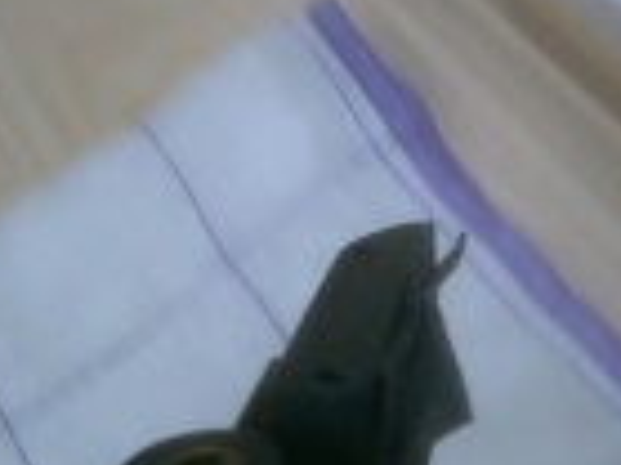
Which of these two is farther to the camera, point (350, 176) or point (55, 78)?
point (55, 78)

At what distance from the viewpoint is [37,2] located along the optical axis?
223 mm

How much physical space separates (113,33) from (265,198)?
0.174 ft

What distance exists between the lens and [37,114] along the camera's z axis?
0.21 meters

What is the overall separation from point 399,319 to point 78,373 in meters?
0.11

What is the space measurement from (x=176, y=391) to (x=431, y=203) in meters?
0.06

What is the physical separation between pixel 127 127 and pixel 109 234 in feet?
0.08

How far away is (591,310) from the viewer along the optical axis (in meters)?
0.17

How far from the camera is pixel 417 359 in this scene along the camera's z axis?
0.277 feet

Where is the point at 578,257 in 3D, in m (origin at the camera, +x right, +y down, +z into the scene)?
(0.049, 0.005, 0.172)

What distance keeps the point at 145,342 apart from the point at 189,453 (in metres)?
0.11

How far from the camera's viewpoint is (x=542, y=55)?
7.55 inches

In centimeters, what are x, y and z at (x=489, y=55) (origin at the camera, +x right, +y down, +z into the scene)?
(3.6, -3.6, 19.4)

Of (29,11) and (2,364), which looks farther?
(29,11)

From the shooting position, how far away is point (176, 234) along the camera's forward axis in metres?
0.19

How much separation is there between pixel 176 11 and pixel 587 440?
12.3 centimetres

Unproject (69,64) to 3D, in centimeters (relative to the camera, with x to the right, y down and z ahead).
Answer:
(-4.7, -3.4, 21.4)

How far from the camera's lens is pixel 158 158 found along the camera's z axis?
200 mm

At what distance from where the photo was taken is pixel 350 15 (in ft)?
0.67

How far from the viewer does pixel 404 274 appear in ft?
0.30
